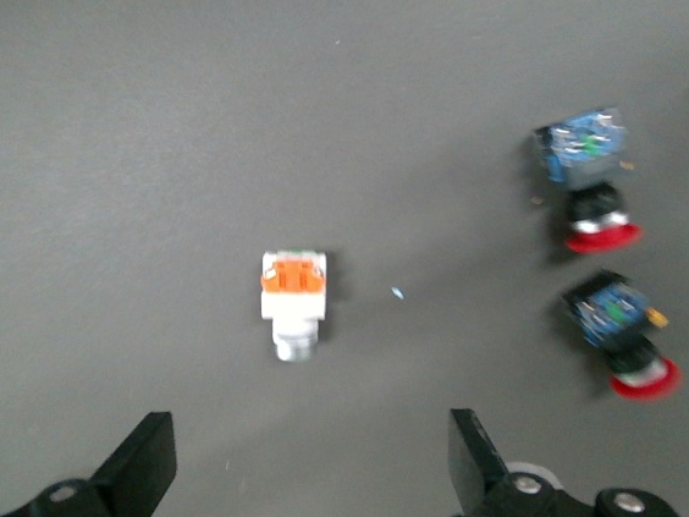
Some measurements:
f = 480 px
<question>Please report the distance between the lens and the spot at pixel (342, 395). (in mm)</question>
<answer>~318 mm</answer>
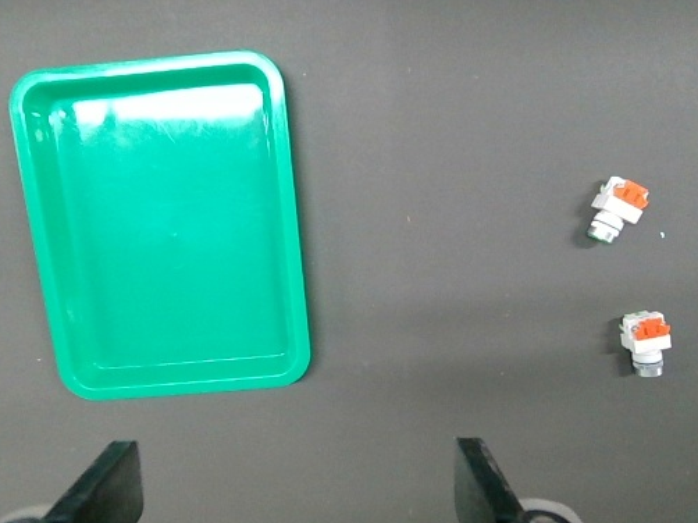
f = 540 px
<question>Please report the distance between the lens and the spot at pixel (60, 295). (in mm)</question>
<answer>~541 mm</answer>
